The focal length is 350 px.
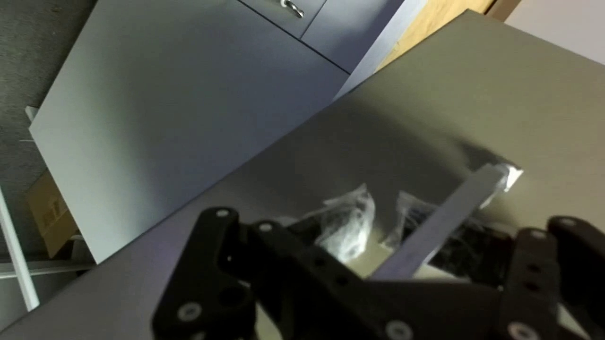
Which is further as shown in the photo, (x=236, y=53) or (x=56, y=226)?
(x=56, y=226)

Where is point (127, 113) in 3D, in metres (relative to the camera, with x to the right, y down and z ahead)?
(-0.352, -0.115, 0.686)

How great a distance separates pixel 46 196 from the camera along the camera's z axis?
1.199 metres

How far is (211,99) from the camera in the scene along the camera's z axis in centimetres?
57.9

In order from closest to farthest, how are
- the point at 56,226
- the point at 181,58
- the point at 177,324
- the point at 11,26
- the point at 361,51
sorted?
the point at 177,324 → the point at 361,51 → the point at 181,58 → the point at 11,26 → the point at 56,226

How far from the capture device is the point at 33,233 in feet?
4.414

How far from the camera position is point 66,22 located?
90.2 centimetres

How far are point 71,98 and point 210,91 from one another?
44.6 centimetres

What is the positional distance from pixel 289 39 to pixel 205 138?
214mm

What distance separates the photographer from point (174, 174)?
0.621 metres

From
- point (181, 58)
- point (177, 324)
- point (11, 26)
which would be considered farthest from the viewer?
point (11, 26)

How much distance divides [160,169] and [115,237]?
0.638 ft

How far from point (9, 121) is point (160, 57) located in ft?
2.214

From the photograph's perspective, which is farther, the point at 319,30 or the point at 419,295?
the point at 319,30

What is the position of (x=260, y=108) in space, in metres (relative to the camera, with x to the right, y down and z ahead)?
(-0.068, -0.095, 0.526)

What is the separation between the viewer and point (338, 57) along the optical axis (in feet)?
1.546

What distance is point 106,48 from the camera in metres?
0.740

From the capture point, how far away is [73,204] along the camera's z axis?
0.793 meters

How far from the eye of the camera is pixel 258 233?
4.35 inches

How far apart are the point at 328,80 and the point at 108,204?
53.7 centimetres

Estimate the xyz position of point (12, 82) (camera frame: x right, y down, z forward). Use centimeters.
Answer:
(-78.6, -23.7, 93.2)

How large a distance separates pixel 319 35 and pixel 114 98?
469mm

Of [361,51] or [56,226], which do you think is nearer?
[361,51]
